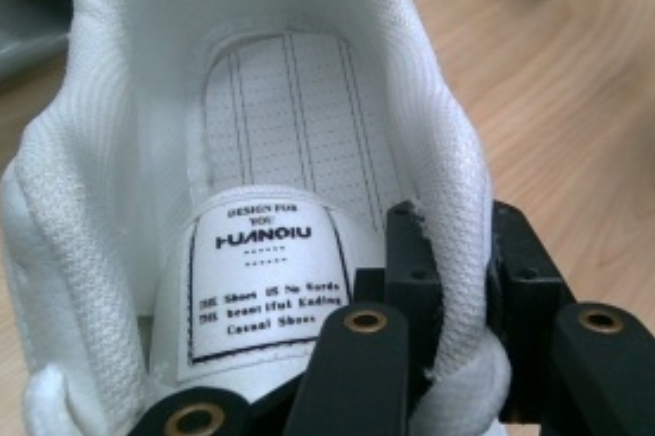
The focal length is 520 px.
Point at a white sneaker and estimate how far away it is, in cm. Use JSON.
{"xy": [252, 117], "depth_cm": 16.3}
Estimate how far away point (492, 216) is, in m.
0.101
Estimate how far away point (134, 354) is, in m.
0.090
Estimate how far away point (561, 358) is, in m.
0.071
